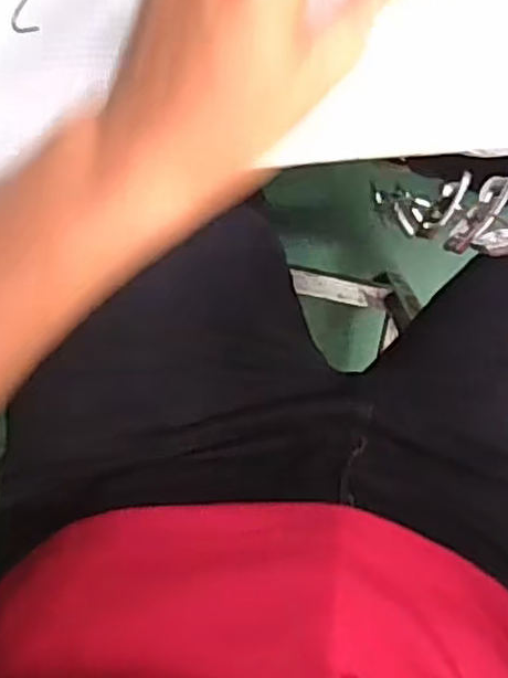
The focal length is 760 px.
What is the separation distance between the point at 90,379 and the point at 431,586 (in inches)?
7.28

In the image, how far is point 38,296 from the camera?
0.225 meters

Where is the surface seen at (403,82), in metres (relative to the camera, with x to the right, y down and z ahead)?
(0.063, -0.108, 0.303)

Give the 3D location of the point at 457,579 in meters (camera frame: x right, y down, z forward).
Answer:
(0.086, 0.097, 0.334)

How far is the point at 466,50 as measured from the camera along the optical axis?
0.302 metres

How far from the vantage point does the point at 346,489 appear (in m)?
0.345

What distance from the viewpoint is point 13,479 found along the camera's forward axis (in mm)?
411

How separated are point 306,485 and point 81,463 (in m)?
0.114

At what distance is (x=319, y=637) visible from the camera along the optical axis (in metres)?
0.304

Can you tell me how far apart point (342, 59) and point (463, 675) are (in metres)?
0.243

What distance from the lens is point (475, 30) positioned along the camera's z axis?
0.299 metres

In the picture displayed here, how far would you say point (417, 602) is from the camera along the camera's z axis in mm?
325

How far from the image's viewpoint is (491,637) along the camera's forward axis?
1.084 feet

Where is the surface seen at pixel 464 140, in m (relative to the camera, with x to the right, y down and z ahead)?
(0.091, -0.085, 0.314)

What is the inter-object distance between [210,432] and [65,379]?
7.6 cm

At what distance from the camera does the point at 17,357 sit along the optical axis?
0.243 metres
